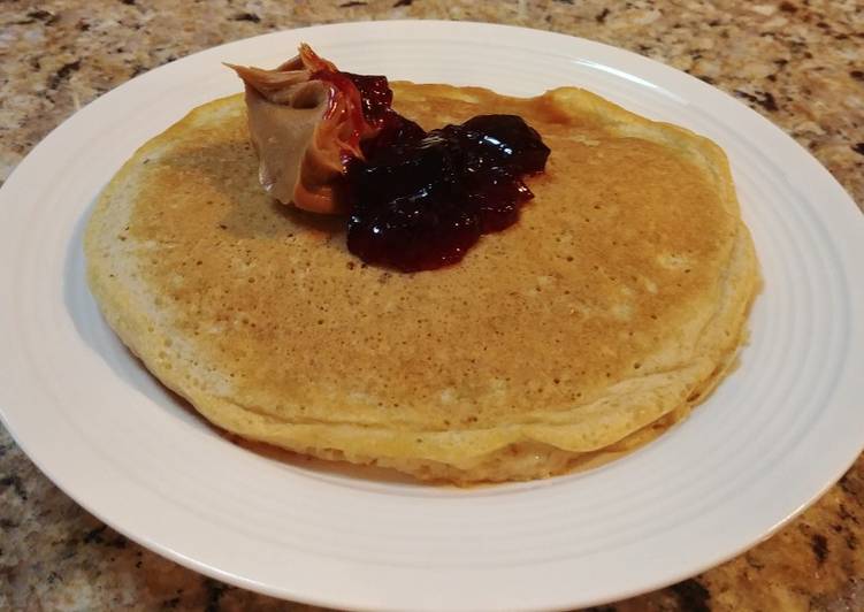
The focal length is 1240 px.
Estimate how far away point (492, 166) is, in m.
0.391
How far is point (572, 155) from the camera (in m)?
0.417
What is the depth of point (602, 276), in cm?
37.5
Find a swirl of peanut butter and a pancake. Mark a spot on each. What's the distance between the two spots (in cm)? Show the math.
Swirl of peanut butter: pixel (304, 129), depth ≈ 38.0 cm
Pancake: pixel (453, 331), depth ≈ 35.8 cm
Offset in the image plane ≈ 7.7 cm
Depth offset = 38.0 - 35.8 = 2.2 cm
Straight-line distance = √(offset in the image plane² + depth offset²) = √(7.7² + 2.2²) = 8.0 cm
